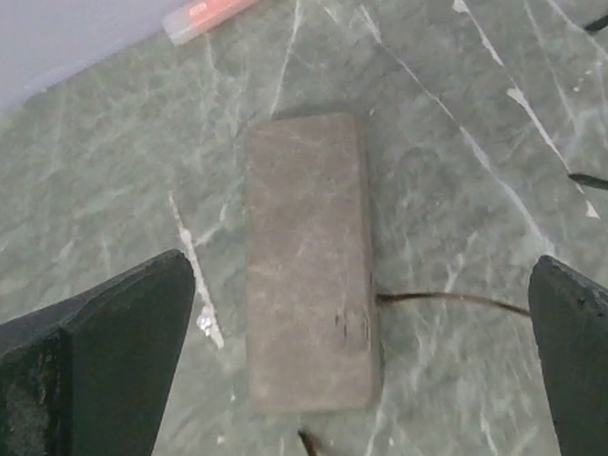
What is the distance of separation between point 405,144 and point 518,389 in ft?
0.50

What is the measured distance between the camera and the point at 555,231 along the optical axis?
0.32 metres

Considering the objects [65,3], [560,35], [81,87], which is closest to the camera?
[560,35]

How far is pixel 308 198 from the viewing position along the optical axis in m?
0.33

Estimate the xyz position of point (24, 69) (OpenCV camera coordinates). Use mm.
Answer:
(-189, -109, 423)

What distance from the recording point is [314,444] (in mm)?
331

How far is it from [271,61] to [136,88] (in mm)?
96

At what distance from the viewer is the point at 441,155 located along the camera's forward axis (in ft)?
1.14

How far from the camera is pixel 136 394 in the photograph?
12.4 centimetres

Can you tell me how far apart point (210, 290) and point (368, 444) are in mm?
128

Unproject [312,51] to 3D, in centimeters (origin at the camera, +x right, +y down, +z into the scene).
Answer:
(0.6, -11.7, 38.9)

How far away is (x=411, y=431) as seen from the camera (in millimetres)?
318

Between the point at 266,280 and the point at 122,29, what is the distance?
0.713 feet

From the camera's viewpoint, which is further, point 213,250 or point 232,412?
point 213,250

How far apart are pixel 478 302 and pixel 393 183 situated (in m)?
0.09

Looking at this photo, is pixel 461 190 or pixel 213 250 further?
pixel 213 250

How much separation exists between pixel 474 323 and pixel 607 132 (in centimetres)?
13.6

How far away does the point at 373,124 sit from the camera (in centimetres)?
36.5

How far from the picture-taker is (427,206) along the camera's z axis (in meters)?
0.34

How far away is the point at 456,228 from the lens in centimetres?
33.6

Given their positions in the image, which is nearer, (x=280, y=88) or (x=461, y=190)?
(x=461, y=190)

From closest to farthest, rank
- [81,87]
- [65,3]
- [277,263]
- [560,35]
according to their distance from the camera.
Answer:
[277,263]
[560,35]
[65,3]
[81,87]

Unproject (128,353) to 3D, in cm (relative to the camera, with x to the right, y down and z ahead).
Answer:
(-3.3, 2.4, 11.9)
